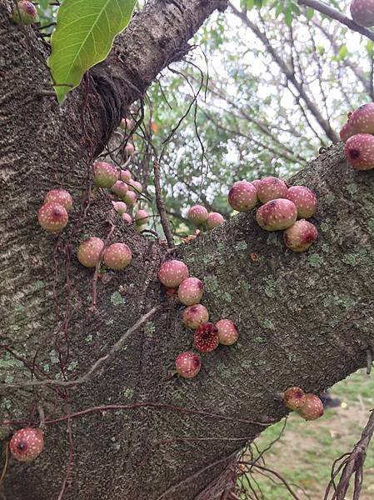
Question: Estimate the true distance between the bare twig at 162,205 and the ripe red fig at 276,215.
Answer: Approx. 17.6 centimetres.

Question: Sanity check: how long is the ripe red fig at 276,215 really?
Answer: Approx. 3.9 centimetres.

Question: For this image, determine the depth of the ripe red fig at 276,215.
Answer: Approx. 67.5 centimetres.

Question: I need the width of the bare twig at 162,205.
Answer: Approx. 0.7 centimetres.

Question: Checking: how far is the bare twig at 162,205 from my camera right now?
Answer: Approx. 81.1 centimetres.

